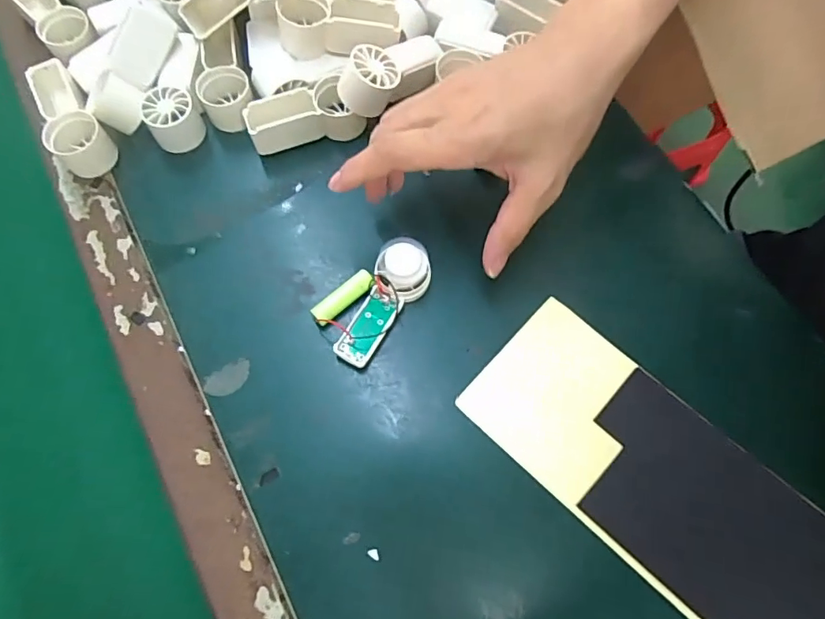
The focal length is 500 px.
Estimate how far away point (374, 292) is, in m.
0.328
